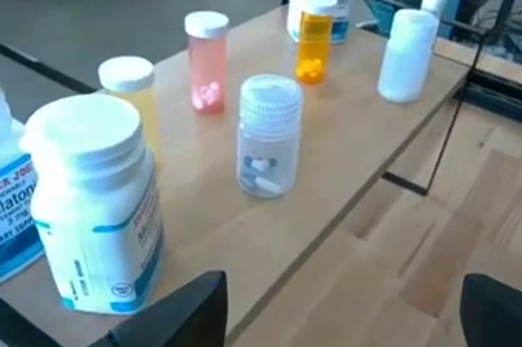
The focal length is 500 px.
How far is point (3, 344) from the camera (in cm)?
16.9
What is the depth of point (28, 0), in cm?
282.1
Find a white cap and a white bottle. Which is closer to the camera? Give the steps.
White cap: at (125, 70), depth: about 25.4 cm
White bottle: at (94, 205), depth: about 18.1 cm
Comparison: 18.1 < 25.4
Answer: white bottle
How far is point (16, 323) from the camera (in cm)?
17.1
